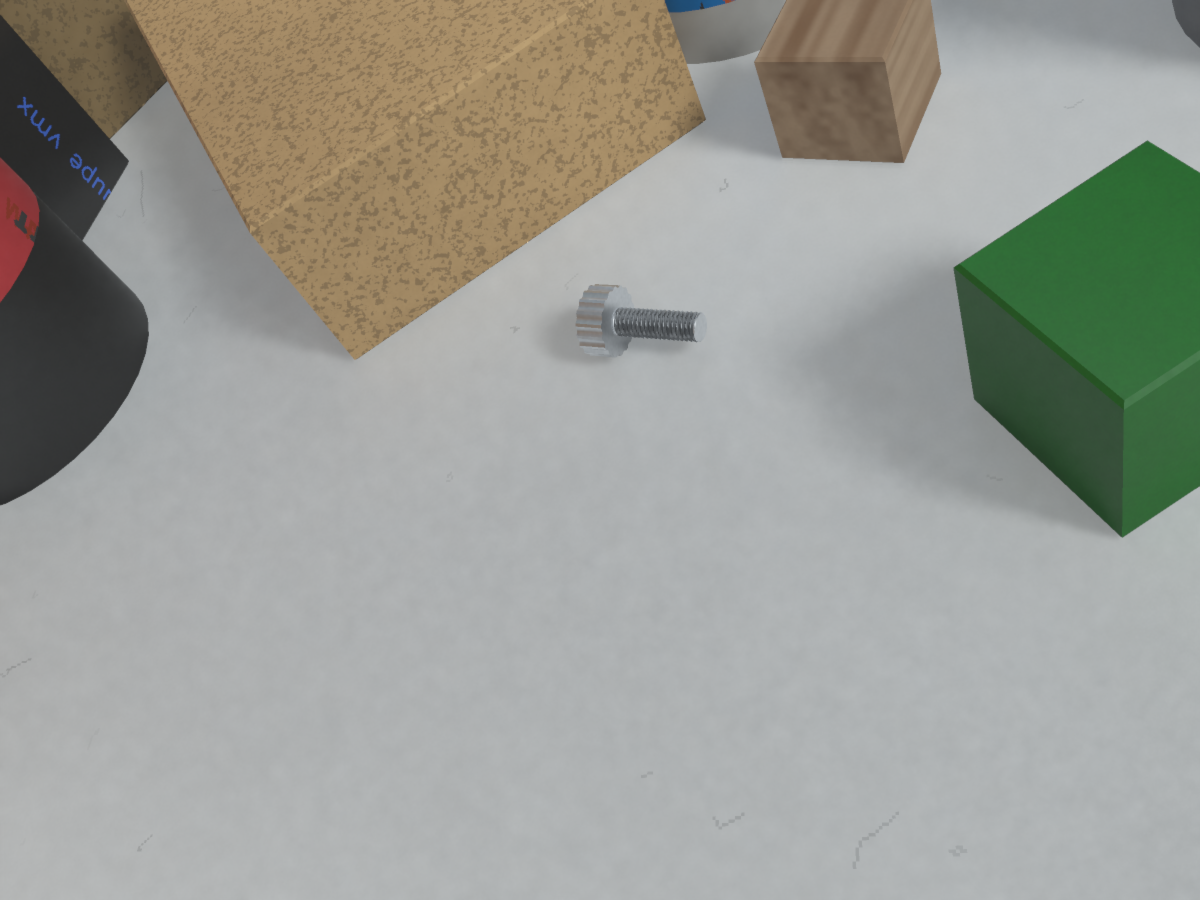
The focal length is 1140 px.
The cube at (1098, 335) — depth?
15.6cm

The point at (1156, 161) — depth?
16.9cm

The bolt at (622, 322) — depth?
22.6cm

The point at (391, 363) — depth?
25.7cm

